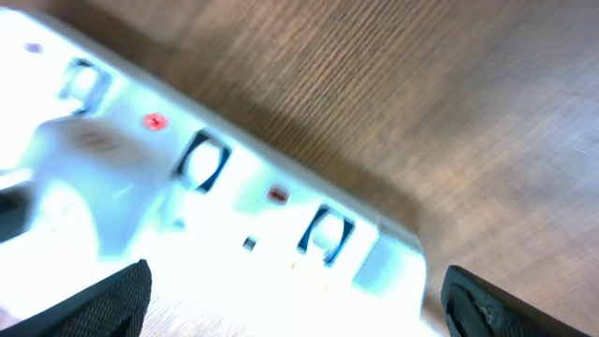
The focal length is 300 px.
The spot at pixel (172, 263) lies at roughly 5 inches from the camera.
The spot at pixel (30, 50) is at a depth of 4 inches.
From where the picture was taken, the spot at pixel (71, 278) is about 4 inches away.
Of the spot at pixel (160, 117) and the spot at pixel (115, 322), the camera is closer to the spot at pixel (115, 322).
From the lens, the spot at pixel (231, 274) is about 5 inches away.
